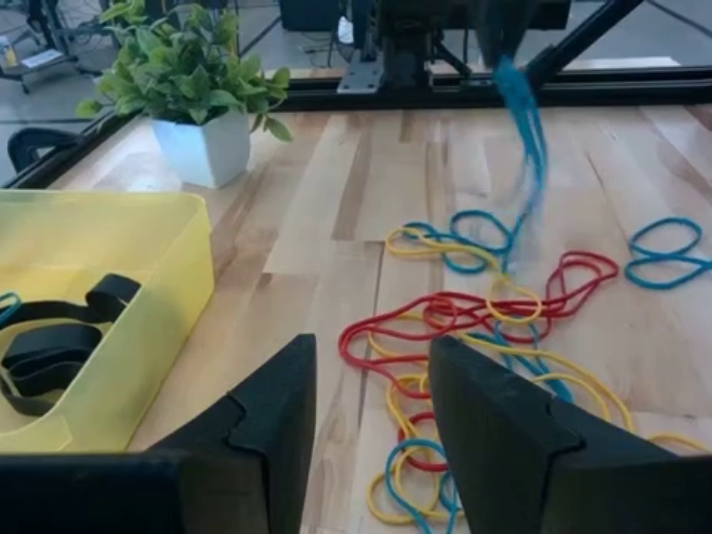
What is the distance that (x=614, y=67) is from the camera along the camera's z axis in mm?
592

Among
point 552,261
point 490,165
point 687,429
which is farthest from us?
point 490,165

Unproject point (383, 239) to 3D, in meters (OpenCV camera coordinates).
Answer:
(0.020, -0.021, 0.374)

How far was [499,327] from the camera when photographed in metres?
0.293

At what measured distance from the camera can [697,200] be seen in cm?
39.3

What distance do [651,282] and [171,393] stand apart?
30.7cm

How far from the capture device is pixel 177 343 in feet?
0.939

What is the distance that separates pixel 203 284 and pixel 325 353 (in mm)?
97

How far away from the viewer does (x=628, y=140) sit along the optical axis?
48.3 centimetres

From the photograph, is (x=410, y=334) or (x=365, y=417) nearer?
(x=365, y=417)

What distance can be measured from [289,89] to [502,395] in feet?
1.966

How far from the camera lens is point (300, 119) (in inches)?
22.67

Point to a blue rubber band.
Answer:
(525, 141)

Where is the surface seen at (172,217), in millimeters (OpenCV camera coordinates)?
(-125, -34, 320)

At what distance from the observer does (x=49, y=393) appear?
10.39 inches

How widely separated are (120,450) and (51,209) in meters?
0.198

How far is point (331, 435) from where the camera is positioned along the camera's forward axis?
241 mm

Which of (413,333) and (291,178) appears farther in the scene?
(291,178)
